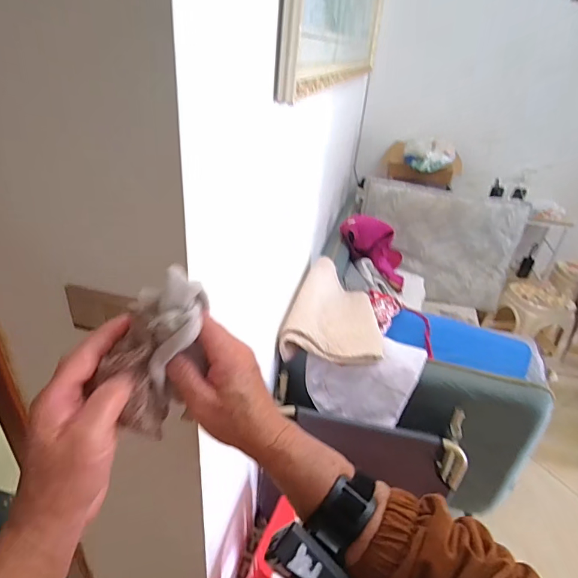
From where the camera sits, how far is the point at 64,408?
0.28 m

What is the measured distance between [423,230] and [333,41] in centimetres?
119.4

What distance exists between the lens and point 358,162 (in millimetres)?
2646

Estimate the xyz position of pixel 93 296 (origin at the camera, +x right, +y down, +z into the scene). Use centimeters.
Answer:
(-28.1, 1.2, 57.5)

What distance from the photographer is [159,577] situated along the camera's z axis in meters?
1.15

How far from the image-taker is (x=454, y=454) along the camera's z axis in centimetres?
109.7

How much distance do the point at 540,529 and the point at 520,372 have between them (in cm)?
72.0

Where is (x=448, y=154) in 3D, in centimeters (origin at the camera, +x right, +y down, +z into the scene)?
(82.8, -69.6, 214.0)

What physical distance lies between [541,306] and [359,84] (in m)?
1.46

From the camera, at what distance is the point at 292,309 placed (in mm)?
1246

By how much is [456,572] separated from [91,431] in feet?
0.89

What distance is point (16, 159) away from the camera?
58.1 cm

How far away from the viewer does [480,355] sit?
150.0 centimetres

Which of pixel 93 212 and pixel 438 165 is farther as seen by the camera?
pixel 438 165

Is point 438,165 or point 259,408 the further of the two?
point 438,165

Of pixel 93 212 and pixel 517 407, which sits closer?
pixel 93 212

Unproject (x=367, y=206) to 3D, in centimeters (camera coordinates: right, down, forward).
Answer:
(41.4, -43.1, 216.4)

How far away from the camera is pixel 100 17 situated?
23.15 inches

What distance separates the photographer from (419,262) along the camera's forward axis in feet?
6.91

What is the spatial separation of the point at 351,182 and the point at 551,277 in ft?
4.15

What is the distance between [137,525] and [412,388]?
91.0cm

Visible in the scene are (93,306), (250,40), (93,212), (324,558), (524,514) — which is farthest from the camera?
(524,514)

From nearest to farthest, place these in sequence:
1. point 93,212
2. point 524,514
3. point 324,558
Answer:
point 324,558, point 93,212, point 524,514
